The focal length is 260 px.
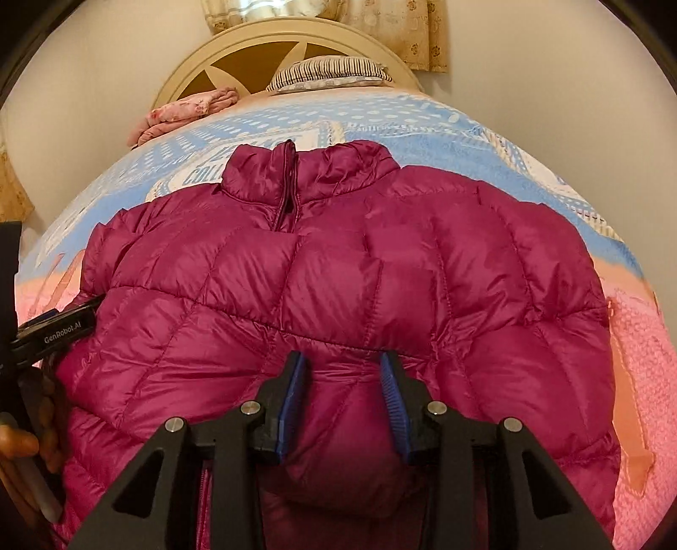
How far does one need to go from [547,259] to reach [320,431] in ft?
0.479

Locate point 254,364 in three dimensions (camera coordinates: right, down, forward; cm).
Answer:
(-3.7, 3.1, 10.5)

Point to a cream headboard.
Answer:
(271, 46)

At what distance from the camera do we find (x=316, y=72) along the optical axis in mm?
928

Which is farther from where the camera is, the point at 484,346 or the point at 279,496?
the point at 484,346

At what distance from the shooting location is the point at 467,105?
125.7 cm

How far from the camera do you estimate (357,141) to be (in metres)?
0.239

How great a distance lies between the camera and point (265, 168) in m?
0.214

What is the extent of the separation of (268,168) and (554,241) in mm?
230

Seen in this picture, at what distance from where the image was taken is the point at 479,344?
10.4 cm

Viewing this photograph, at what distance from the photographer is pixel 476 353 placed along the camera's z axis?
0.333 ft

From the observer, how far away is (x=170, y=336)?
104mm

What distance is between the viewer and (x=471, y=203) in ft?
0.554

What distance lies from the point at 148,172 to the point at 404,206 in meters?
0.571

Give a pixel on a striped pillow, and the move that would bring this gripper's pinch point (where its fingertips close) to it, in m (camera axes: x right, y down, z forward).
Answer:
(330, 71), offset (-0.057, -1.097, 0.796)

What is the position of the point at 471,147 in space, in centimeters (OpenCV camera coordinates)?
(20.1, -22.3, 32.4)

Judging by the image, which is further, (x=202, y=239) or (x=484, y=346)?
(x=202, y=239)

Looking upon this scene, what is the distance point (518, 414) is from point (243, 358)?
0.114 meters

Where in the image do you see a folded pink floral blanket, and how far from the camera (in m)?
[185, 110], 0.825 m

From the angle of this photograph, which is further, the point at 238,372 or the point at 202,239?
the point at 202,239
